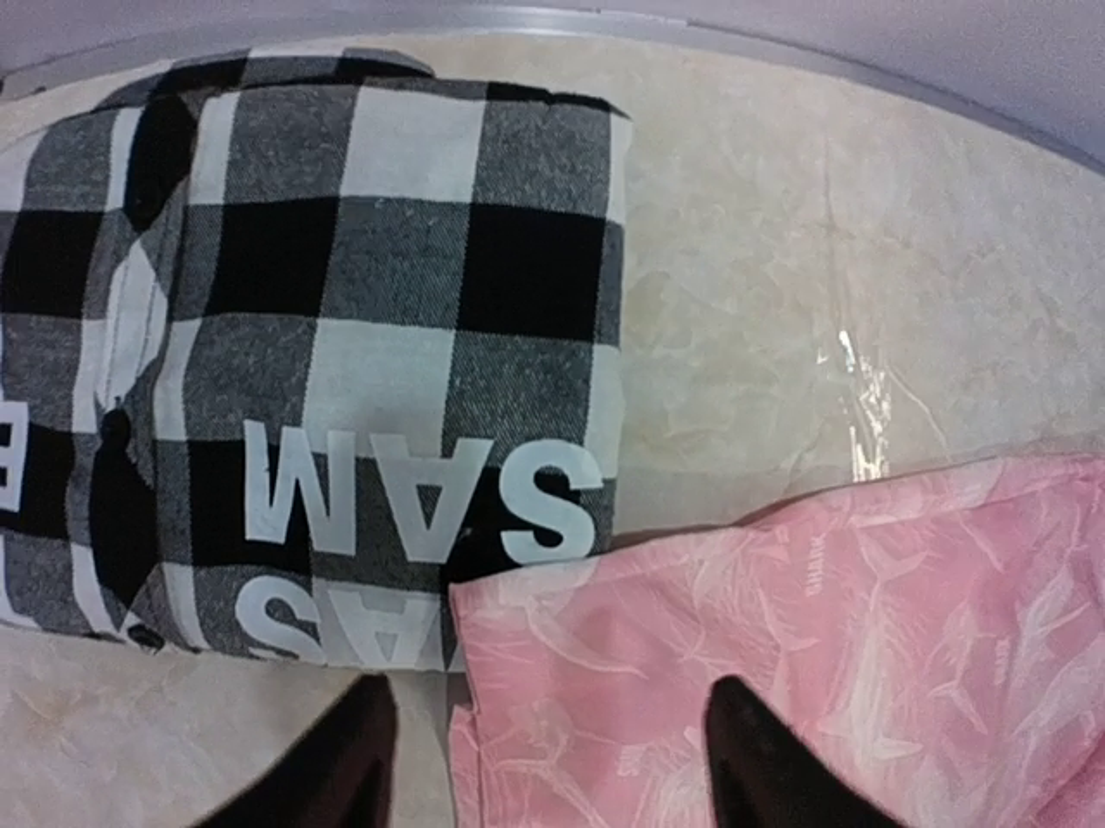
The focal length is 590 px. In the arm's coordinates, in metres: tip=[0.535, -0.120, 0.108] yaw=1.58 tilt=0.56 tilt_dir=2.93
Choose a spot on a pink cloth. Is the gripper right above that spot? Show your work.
Pink cloth: pixel (915, 620)
Spot straight below the gripper: (519, 623)
Error right in the picture ≈ 0.181 m
Error up in the picture ≈ -0.030 m
Picture right, in the arm's axes = (cos(yaw), sin(yaw)) = (cos(1.58), sin(1.58)) = (-0.009, 1.000)
Picture up, in the arm's axes = (-sin(yaw), cos(yaw)) = (-1.000, -0.009)
Move = error right · picture right + error up · picture up = 0.181 · (-0.009, 1.000) + (-0.030) · (-1.000, -0.009) = (0.028, 0.181) m
Goal = tip + move = (0.535, -0.120) + (0.028, 0.181) = (0.563, 0.061) m
Length of the move = √(0.028² + 0.181²) = 0.183 m
Lined up (within 0.02 m)? 0.183 ≥ 0.02, so no
